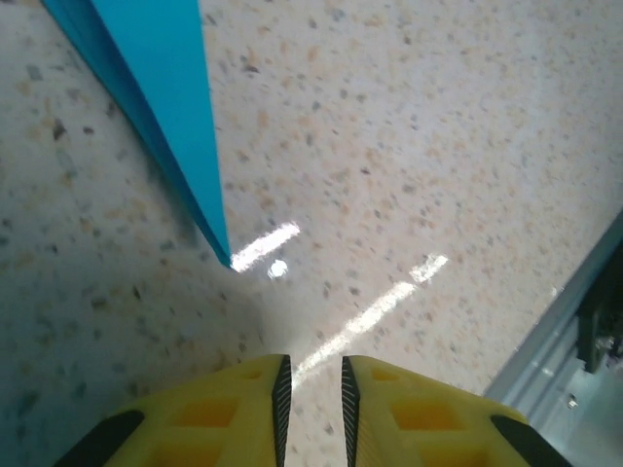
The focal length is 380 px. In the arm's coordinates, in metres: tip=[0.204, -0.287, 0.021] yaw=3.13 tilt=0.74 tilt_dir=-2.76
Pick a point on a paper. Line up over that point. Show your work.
Paper: pixel (161, 89)
Going straight down, the gripper lands at: (284, 350)
Offset right in the picture: about -0.030 m
Offset up in the picture: about 0.064 m
Picture right, in the arm's axes = (cos(yaw), sin(yaw)) = (cos(3.13), sin(3.13)) = (-1.000, 0.012)
Picture up, in the arm's axes = (-sin(yaw), cos(yaw)) = (-0.012, -1.000)
Move = offset right * picture right + offset up * picture up = -0.030 * (-1.000, 0.012) + 0.064 * (-0.012, -1.000) = (0.029, -0.064) m
Target = tip + move = (0.204, -0.287) + (0.029, -0.064) = (0.233, -0.351) m
Length of the move = sqrt(0.029^2 + (-0.064)^2) = 0.070 m
Lined up before moving (within 0.02 m)? 0.070 >= 0.02, so no
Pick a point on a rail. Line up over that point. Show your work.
Rail: pixel (574, 320)
Going straight down, the gripper lands at: (284, 350)
Offset right in the picture: about 0.245 m
Offset up in the picture: about -0.063 m, ignoring height (the point only appears above the landing spot because of the viewpoint)
Picture right, in the arm's axes = (cos(yaw), sin(yaw)) = (cos(3.13), sin(3.13)) = (-1.000, 0.012)
Picture up, in the arm's axes = (-sin(yaw), cos(yaw)) = (-0.012, -1.000)
Move = offset right * picture right + offset up * picture up = 0.245 * (-1.000, 0.012) + (-0.063) * (-0.012, -1.000) = (-0.244, 0.066) m
Target = tip + move = (0.204, -0.287) + (-0.244, 0.066) = (-0.040, -0.221) m
Length of the move = sqrt((-0.244)^2 + 0.066^2) = 0.253 m
Lined up before moving (within 0.02 m)? 0.253 >= 0.02, so no
